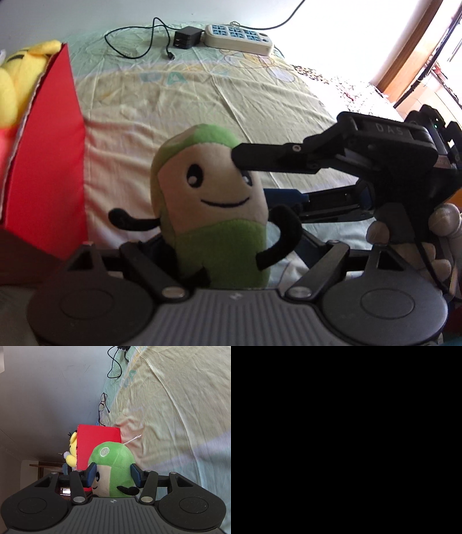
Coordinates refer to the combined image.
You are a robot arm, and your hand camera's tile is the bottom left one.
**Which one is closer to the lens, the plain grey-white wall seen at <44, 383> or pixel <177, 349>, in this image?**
pixel <177, 349>

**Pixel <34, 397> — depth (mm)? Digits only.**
664

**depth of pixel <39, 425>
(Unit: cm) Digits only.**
102.3

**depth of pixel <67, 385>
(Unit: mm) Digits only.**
646

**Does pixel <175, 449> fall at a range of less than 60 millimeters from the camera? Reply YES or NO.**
NO

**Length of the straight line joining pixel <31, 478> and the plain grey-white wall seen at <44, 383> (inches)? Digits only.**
109.5

